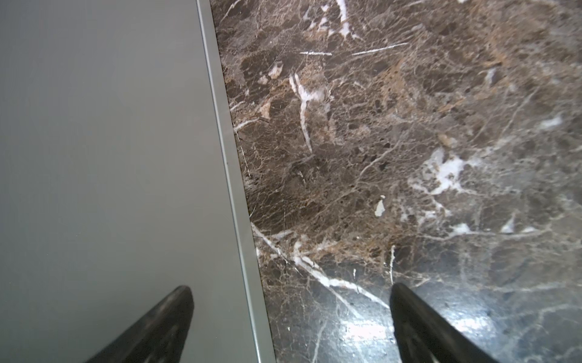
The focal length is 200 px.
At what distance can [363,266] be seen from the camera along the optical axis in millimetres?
151

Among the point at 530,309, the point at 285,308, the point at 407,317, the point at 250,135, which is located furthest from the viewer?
the point at 250,135

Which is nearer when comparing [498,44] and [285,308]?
[498,44]

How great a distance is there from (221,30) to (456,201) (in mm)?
267

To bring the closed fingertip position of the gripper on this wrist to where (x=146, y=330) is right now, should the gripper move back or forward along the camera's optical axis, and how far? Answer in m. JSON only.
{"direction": "back", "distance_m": 0.027}

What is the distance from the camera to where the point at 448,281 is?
5.16 inches

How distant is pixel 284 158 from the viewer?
0.602 ft

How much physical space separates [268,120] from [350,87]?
7.7 centimetres

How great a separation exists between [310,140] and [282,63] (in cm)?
7.7

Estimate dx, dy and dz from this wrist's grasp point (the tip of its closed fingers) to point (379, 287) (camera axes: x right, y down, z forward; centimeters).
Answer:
(6.5, 2.2, 5.2)

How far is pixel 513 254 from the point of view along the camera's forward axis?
0.12m

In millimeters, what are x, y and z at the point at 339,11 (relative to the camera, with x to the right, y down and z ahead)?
(41, -134, 172)

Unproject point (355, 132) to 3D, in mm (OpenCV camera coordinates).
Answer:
(51, -35, 160)

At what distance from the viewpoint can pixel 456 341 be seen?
2.39 inches

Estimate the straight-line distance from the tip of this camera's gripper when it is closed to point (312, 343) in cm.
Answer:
10.1

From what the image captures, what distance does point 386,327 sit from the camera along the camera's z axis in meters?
0.14

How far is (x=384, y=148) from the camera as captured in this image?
0.497 feet

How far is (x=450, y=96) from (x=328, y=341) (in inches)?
7.43

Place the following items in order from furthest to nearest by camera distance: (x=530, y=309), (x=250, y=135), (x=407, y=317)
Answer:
(x=250, y=135)
(x=530, y=309)
(x=407, y=317)

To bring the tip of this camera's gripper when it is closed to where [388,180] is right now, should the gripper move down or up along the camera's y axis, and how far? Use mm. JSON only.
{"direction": "up", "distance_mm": 50}

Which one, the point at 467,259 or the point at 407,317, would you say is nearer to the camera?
the point at 407,317

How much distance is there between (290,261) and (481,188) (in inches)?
5.61

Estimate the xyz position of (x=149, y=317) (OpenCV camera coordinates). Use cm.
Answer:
(-5.0, 4.5, 7.2)

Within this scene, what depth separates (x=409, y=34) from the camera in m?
0.15

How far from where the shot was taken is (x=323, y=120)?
6.76 inches

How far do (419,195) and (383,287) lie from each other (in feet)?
0.22

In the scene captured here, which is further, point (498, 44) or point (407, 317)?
point (498, 44)
